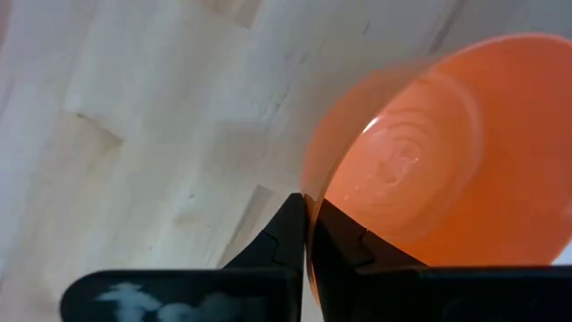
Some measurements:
<question>How far is the surface at <537, 153> from me, looking through this camera?
(A) 129 millimeters
(B) 184 millimeters
(C) 262 millimeters</question>
<answer>(A)</answer>
<question>camera distance: the surface at <348, 27> less than the surface at <515, 203>?
(A) No
(B) Yes</question>
<answer>(A)</answer>
<question>Tell me the distance from the viewpoint to the surface at <511, 116>.
(A) 536 millimeters
(B) 264 millimeters
(C) 130 millimeters
(D) 1087 millimeters</question>
<answer>(C)</answer>
<question>How far off is the surface at <155, 53> from whoever took this picture?
(A) 173 millimeters
(B) 555 millimeters
(C) 310 millimeters
(D) 97 millimeters</question>
<answer>(A)</answer>
